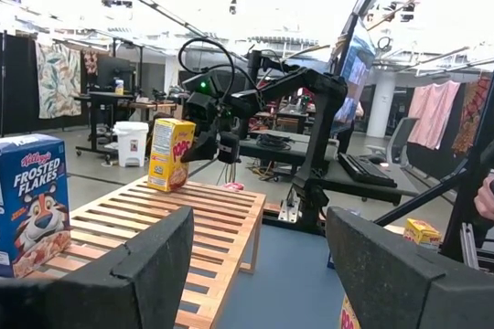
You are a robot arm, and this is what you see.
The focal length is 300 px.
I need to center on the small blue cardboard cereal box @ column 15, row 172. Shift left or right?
I'd say left.
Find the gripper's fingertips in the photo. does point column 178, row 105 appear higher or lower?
In the photo, point column 178, row 105 appears higher than the gripper's fingertips.
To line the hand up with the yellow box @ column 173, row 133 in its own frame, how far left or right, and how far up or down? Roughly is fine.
In the gripper's own frame, pointing the fingers straight at the yellow box @ column 173, row 133 calls for a shift of 11 cm to the left and 6 cm down.
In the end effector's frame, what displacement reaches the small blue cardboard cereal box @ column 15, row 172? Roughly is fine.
Move the gripper 20 cm to the left, 4 cm down and 14 cm forward.
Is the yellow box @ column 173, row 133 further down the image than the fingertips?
No.
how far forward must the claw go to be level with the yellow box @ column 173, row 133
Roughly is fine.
Approx. 40 cm.
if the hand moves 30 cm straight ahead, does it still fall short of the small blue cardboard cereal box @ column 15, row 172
no
